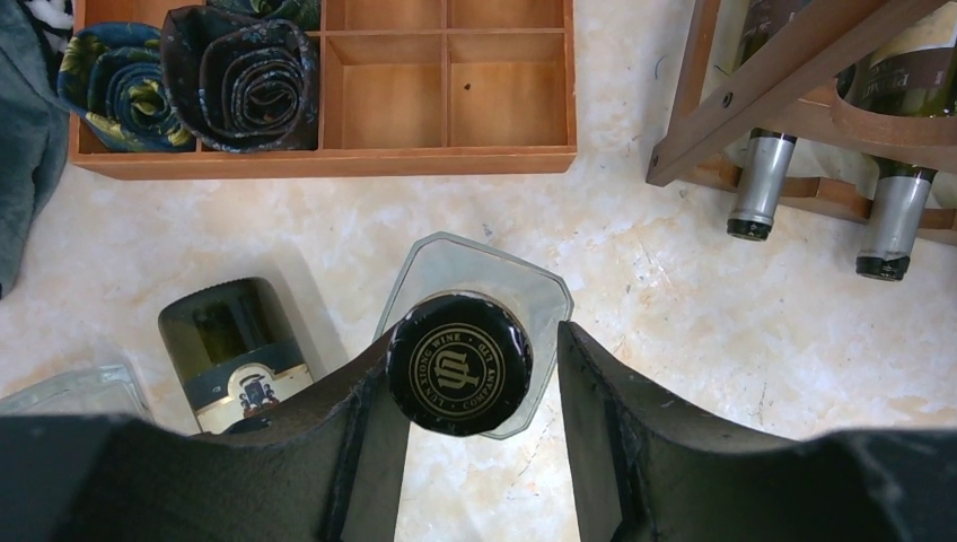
**Question:** Tell me which of the black round cap @ (459, 349) and the rack @ (779, 96) sits nearer to the lens.
**Answer:** The black round cap is closer.

**Question:** I'd like the distance from the camera to the wine bottle @ (224, 326). (Unit: inches)
**Answer:** Estimated at 12.0 inches.

**Question:** the black round cap @ (459, 349) how wide
(Unit: inches)
**Answer:** About 1.1 inches.

**Question:** I need the actual distance from the wine bottle @ (224, 326) to the rack @ (779, 96), not the on-screen one. (Unit: inches)
**Answer:** About 12.9 inches.

